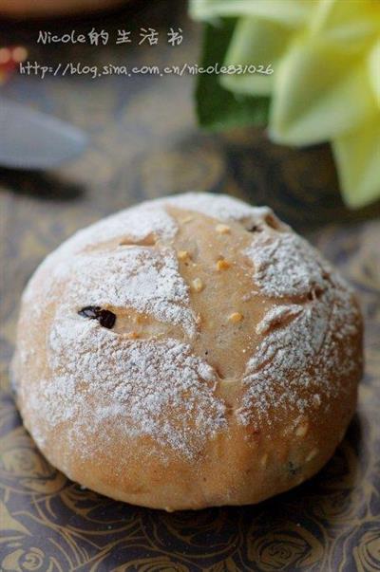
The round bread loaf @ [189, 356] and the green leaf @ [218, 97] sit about 19.3 cm from each other.
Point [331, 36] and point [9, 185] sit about 18.1 cm from each other.
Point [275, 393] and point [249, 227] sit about 7.8 cm from each other.
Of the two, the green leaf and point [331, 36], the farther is the green leaf.
